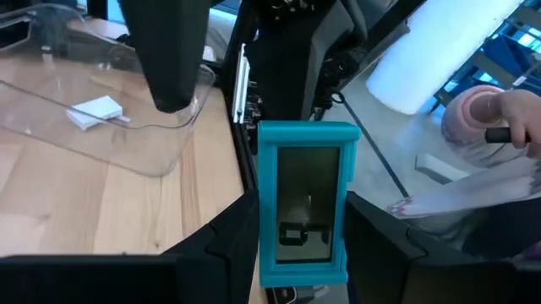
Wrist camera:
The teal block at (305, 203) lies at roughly 4 inches from the camera.
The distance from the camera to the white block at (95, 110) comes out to 16 inches.
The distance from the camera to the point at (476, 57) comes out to 115 inches.
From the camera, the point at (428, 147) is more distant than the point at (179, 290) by 109 inches.
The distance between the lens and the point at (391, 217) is 3 inches.
